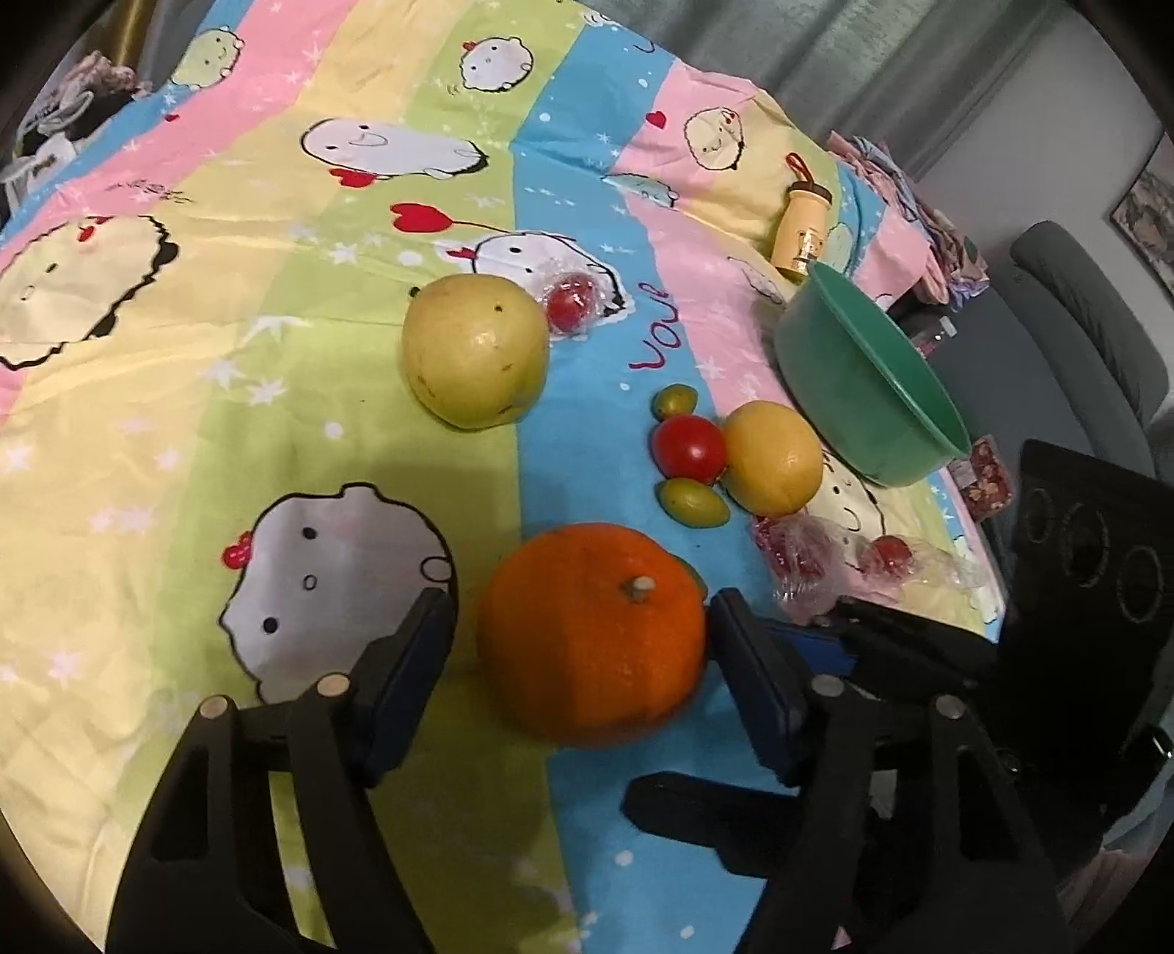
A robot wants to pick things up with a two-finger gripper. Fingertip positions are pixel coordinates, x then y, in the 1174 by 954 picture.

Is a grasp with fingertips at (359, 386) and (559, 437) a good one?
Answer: No

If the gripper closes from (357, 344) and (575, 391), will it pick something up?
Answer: Yes

